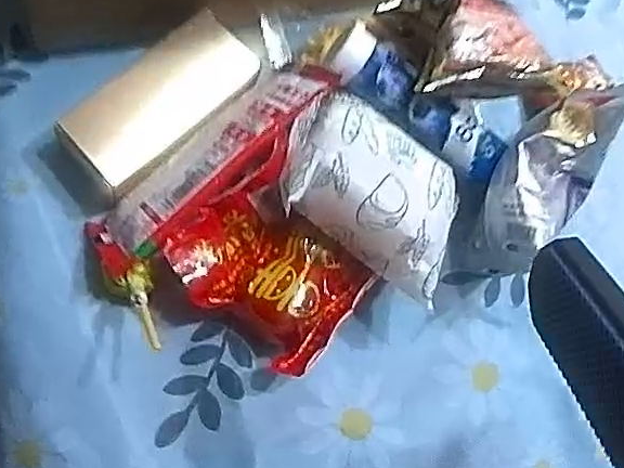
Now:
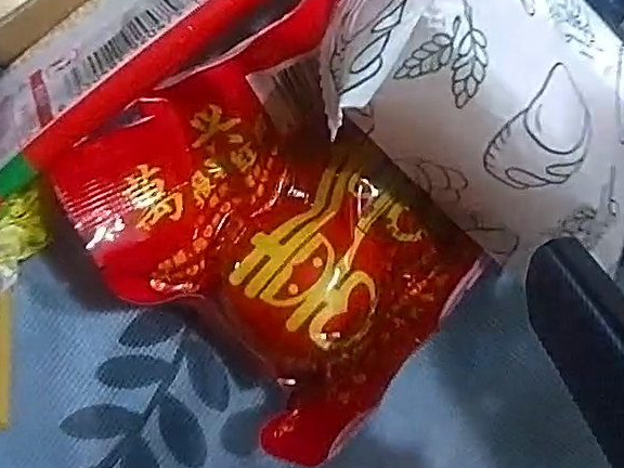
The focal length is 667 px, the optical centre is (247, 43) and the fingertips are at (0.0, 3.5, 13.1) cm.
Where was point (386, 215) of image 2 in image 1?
[320, 256]
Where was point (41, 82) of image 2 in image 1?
[148, 206]
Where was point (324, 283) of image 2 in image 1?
[292, 287]
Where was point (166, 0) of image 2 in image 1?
[206, 164]
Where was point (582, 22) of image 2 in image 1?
[410, 152]
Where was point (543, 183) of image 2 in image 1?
[385, 227]
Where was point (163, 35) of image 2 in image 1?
[208, 181]
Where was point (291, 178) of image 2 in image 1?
[272, 243]
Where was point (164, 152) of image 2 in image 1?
[212, 234]
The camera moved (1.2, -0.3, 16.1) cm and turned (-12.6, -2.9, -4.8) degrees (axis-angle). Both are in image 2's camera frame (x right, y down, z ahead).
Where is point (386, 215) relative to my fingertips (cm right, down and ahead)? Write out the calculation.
Same point in image 1: (320, 256)
Lens distortion: too large to triangulate
Depth ≈ 14.0 cm
Right of the camera ≈ 3.0 cm
Down from the camera ≈ 3.8 cm
From the fingertips = (right, down, depth) - fingertips = (3.0, 3.8, 14.0) - (0.0, 3.5, 13.1) = (3.0, 0.3, 0.9) cm
Is that point where the fingertips would close? maybe
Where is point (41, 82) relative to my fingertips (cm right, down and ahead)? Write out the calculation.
Same point in image 1: (148, 206)
Lens distortion: small
With the camera's turn undone = (148, 206) rotated by (12.6, 2.9, 4.8) degrees = (178, 49)
Disparity in x = 178 - 41 = 137 px
Pixels from centre = 178 - 247 = -69 px
Depth = (focal length · move right - pixels from centre · move ahead) / disparity = (667 · 1.2 - (-69) · 16.1) / 137 = (800.4 - (-1110.9)) / 137 = 1911.3 / 137 = 14.0 cm
Right of the camera = (x - centre x) · depth / focal length = (41 - 247) · 14.0 / 667 = -4.3 cm
Down from the camera = (y - centre y) · depth / focal length = (82 - 43) · 14.0 / 667 = 0.8 cm
From the fingertips = (right, down, depth) - fingertips = (-4.3, 0.8, 14.0) - (0.0, 3.5, 13.1) = (-4.3, -2.7, 0.9) cm
Is that point where the fingertips would close? no
